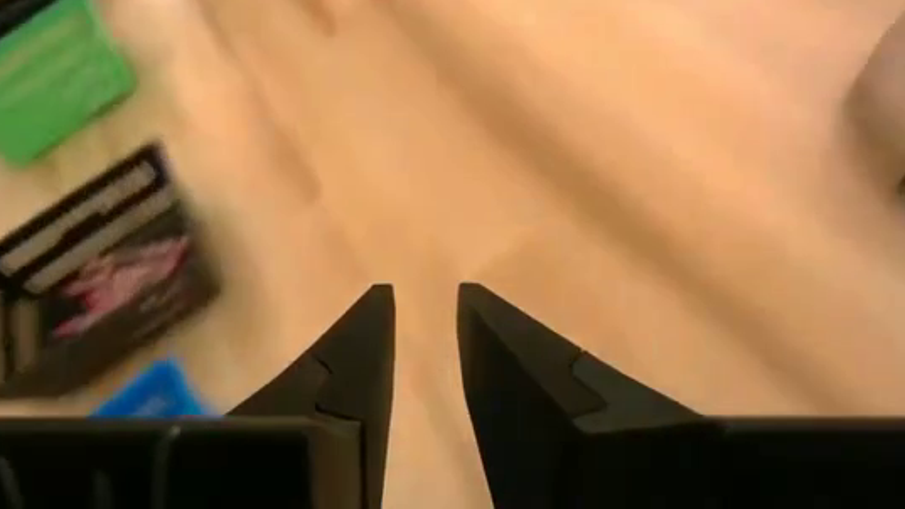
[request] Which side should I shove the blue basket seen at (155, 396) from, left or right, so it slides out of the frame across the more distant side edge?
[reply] Left.
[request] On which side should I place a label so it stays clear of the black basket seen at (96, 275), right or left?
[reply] Right.
